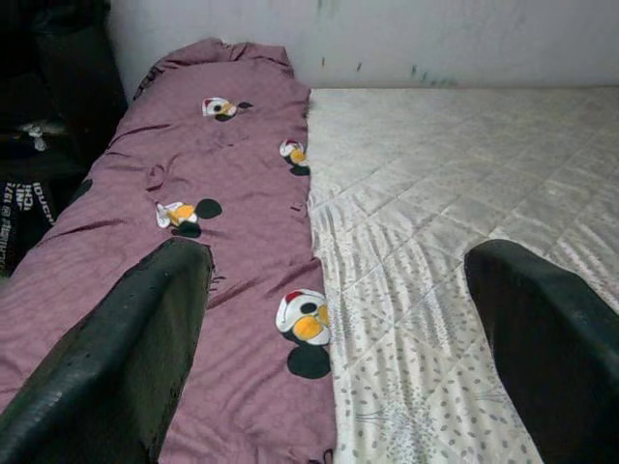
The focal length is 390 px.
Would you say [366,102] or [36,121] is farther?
[366,102]

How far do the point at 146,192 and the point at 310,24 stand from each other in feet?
2.566

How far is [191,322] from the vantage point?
0.089 m

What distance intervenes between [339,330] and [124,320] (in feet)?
1.682

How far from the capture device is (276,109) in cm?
106.7

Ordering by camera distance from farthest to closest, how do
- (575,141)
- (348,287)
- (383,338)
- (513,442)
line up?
(575,141) > (348,287) > (383,338) > (513,442)

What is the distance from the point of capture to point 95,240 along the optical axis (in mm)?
684

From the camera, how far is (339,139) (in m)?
1.011

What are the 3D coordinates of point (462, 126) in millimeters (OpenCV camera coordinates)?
(427, -283, 1080)

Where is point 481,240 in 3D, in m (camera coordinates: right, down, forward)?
(0.310, 0.021, 0.702)

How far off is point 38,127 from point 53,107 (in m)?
0.073

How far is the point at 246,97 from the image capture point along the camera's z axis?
110.4 centimetres

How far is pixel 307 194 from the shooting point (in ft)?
2.638

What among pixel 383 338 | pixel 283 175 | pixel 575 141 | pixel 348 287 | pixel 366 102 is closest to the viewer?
pixel 383 338

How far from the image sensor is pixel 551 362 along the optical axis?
0.070m

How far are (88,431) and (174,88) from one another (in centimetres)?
116.9

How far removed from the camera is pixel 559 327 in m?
0.067

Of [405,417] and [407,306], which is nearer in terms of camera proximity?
[405,417]

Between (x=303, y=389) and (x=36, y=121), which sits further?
(x=36, y=121)

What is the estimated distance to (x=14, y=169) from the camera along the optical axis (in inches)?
40.83

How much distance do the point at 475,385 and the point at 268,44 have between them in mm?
1138

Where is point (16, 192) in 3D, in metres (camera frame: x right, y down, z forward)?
(-0.760, -0.094, 1.031)

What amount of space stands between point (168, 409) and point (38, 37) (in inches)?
43.89
